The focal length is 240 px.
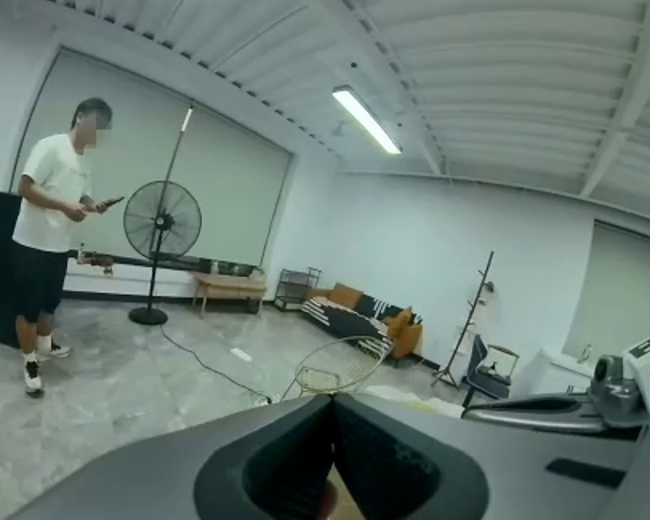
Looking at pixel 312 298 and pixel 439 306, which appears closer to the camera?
pixel 439 306

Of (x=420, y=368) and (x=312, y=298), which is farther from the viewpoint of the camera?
(x=312, y=298)

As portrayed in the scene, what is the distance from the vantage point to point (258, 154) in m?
3.521

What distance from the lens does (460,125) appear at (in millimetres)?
2316

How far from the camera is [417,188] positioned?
364.7cm

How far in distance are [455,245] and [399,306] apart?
1.210 meters

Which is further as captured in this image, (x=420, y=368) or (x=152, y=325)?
(x=420, y=368)

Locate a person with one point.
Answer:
(60, 244)

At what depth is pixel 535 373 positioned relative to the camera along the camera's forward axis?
84.73 inches

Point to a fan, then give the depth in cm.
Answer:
(162, 220), 212.3 cm

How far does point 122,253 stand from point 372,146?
3738mm

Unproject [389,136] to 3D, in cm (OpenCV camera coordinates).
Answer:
(68.9, -133.7, 243.7)

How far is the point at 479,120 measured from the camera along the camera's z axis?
6.866 ft

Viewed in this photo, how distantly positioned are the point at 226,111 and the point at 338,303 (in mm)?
3289

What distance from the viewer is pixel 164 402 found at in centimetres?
120.7

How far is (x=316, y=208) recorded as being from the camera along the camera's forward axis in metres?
4.400

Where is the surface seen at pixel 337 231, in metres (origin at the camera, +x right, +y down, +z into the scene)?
(0.218, -0.531, 4.415)

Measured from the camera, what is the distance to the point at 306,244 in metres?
4.414

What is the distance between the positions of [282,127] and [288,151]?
44.4 cm
